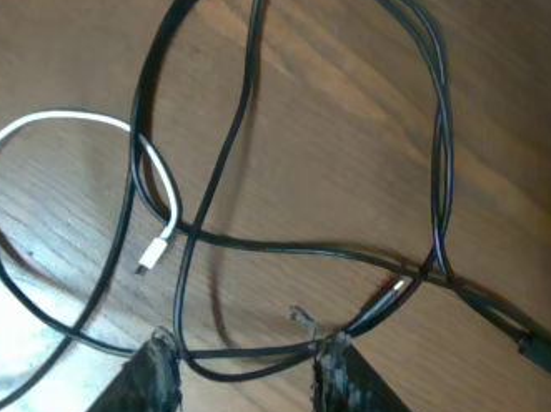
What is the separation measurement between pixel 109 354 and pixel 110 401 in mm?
247

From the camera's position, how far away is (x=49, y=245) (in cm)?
30.0

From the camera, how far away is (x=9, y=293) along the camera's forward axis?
299 mm

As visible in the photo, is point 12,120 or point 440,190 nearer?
point 12,120

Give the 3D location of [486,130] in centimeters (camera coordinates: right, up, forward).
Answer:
(12.5, 4.5, 33.1)

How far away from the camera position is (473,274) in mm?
332

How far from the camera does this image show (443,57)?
32.6 centimetres

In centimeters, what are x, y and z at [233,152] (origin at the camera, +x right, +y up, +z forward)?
(-2.5, 3.1, 31.2)

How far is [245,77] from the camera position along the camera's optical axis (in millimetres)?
311

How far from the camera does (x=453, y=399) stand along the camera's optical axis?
332 mm

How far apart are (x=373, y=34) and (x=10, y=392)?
29.7 cm

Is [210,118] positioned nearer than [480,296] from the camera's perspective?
Yes

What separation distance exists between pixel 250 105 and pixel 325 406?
0.25 meters

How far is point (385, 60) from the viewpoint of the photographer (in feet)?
1.06

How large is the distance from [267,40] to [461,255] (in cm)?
17.2

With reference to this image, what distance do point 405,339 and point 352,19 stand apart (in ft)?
0.63

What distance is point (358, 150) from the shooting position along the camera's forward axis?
321mm

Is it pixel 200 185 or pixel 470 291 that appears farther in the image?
pixel 470 291

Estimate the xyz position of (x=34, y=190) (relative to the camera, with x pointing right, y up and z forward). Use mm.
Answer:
(-138, 9, 299)

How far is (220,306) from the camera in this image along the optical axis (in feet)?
1.03

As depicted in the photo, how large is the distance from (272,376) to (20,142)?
199mm
